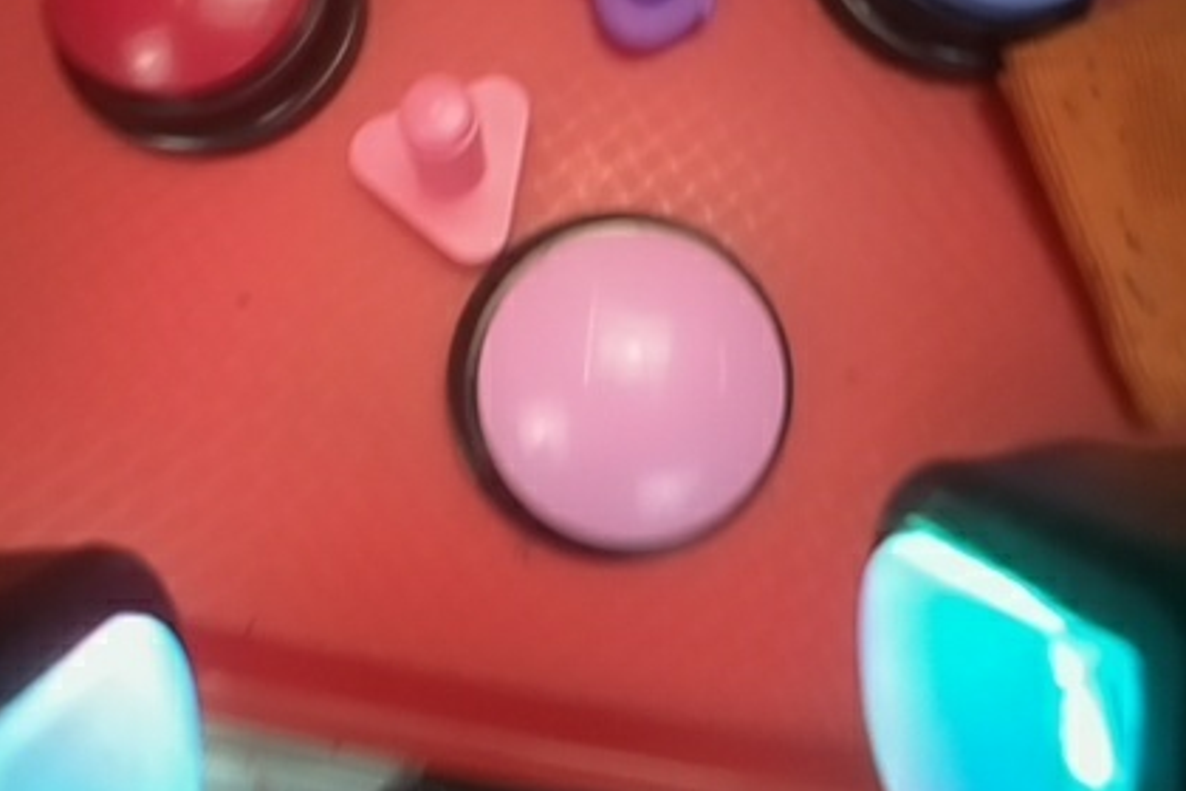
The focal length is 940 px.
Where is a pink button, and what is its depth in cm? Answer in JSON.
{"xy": [625, 382], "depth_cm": 21.1}
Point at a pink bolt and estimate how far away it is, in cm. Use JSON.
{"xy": [444, 156], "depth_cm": 20.4}
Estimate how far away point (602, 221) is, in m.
0.221
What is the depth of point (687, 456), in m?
0.211
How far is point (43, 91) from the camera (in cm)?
25.2
